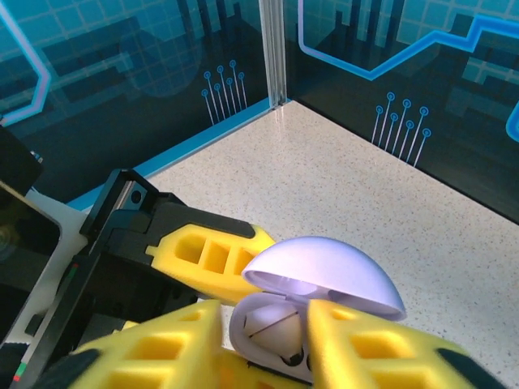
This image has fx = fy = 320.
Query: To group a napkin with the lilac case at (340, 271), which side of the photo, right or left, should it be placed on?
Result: right
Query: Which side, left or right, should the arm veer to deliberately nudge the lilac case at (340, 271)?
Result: right
